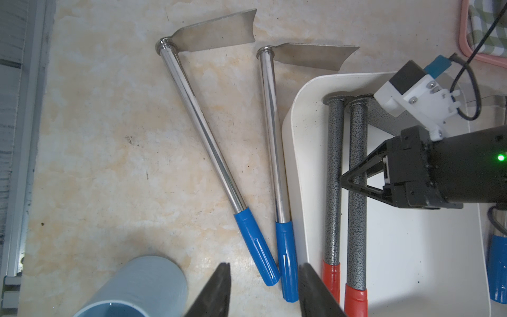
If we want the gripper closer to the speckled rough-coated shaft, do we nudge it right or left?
right
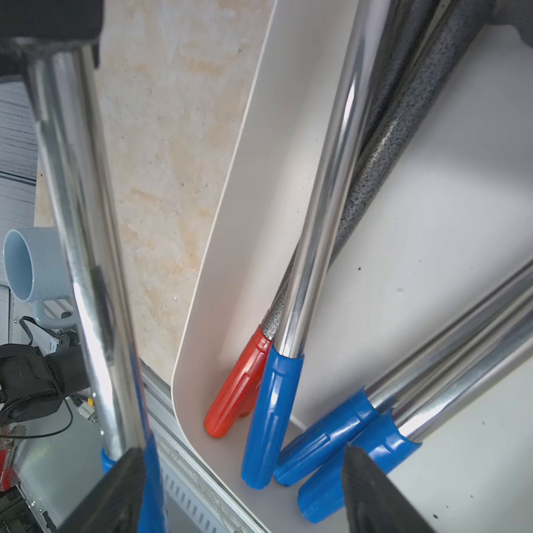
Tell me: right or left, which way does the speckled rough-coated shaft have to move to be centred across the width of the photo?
left
